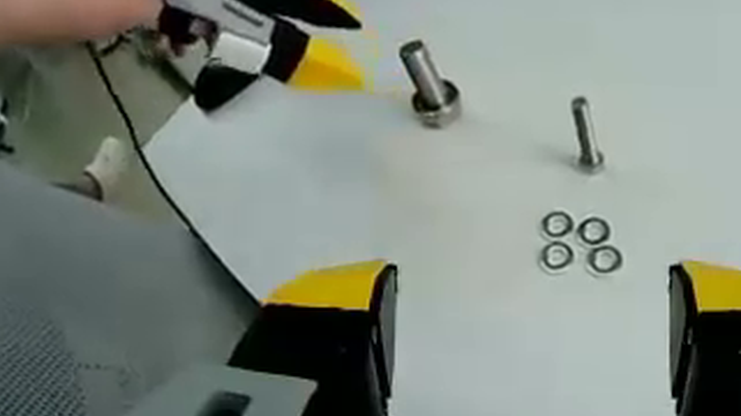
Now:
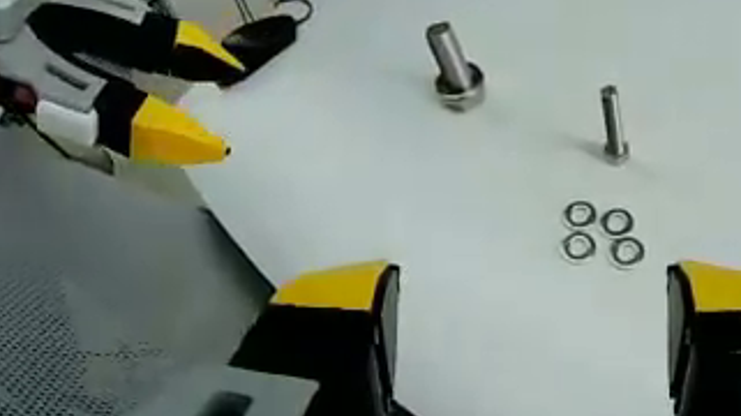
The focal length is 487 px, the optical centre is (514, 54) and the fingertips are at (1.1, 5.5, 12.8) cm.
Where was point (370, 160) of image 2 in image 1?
[350, 179]
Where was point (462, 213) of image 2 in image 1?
[443, 228]
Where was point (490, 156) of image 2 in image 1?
[468, 170]
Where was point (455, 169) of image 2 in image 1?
[434, 185]
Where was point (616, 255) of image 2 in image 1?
[594, 264]
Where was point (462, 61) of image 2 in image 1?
[437, 78]
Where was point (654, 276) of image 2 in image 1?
[634, 282]
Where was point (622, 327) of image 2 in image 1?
[608, 336]
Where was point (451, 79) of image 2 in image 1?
[427, 97]
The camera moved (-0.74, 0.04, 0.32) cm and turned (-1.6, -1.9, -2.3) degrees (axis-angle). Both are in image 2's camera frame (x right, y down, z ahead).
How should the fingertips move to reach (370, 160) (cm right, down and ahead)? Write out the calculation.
In image 1: (350, 179)
Lens distortion: small
With the camera's turn undone = (350, 179) rotated by (1.6, 1.9, 2.3) degrees = (364, 157)
Parallax in x = 364 - 370 = -6 px, too small to triangulate
Estimated depth: about 34.0 cm
Right of the camera: about -10.6 cm
Down from the camera: about 7.8 cm
Offset = (right, down, depth) - fingertips = (-10.6, 7.8, 34.0) - (1.1, 5.5, 12.8) = (-11.7, 2.3, 21.2) cm
Would closing now pinch that exact spot? no
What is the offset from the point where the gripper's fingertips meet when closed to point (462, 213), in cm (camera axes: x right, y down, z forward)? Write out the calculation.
In image 1: (443, 228)
Lens distortion: too large to triangulate
Estimated depth: about 29.0 cm
Right of the camera: about -3.2 cm
Down from the camera: about 9.9 cm
Offset = (right, down, depth) - fingertips = (-3.2, 9.9, 29.0) - (1.1, 5.5, 12.8) = (-4.3, 4.4, 16.2) cm
Would closing now pinch that exact spot? no
